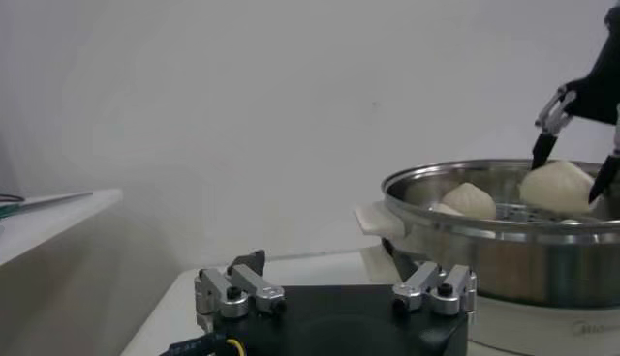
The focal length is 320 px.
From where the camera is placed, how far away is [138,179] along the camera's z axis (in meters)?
0.67

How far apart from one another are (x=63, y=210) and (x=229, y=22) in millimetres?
435

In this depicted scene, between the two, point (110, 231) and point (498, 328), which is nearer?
point (498, 328)

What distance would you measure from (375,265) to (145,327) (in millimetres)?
400

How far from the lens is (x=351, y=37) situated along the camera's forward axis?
0.63 metres

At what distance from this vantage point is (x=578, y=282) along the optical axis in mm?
249

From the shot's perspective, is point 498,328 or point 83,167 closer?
point 498,328

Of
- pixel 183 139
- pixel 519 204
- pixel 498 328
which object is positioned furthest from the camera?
pixel 183 139

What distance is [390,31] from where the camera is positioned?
2.072ft

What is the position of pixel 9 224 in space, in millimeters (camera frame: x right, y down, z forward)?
(-412, 59, 427)

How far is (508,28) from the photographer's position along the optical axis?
0.64 metres

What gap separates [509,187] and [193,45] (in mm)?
616

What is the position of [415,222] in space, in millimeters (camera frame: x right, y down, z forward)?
(103, 42, 320)

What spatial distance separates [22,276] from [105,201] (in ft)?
1.28

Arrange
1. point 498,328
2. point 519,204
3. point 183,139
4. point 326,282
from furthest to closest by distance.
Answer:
1. point 183,139
2. point 326,282
3. point 519,204
4. point 498,328

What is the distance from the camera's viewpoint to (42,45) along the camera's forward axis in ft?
1.99

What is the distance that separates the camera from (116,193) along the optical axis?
584 mm

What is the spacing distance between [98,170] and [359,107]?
0.56 metres

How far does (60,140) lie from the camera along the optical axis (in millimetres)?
647

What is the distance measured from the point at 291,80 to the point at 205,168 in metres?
0.26

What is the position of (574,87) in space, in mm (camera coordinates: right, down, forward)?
(305, -109, 367)

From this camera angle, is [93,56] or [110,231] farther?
[110,231]

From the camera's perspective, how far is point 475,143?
692 mm
